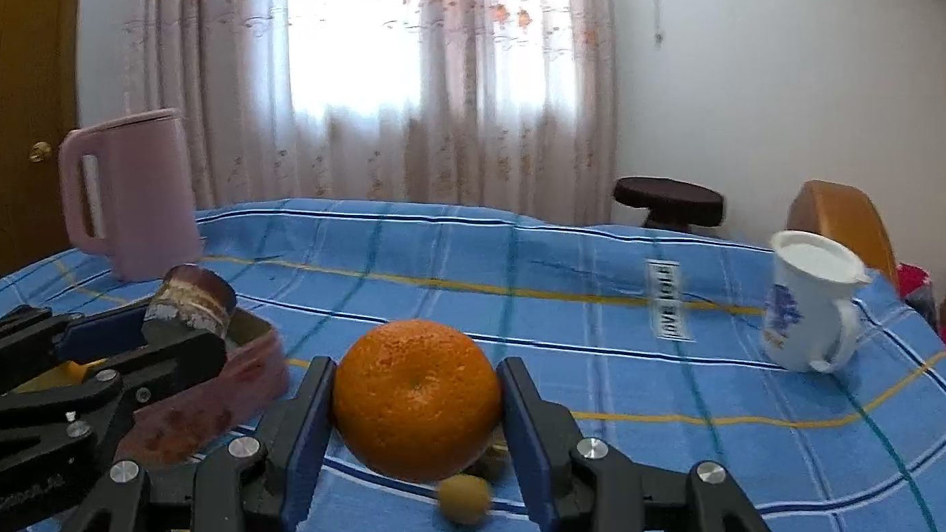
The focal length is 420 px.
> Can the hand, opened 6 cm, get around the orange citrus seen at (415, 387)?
yes
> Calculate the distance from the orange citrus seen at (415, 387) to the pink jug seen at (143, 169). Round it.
approximately 49 cm
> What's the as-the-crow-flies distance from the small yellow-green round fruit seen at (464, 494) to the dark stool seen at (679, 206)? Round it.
approximately 193 cm
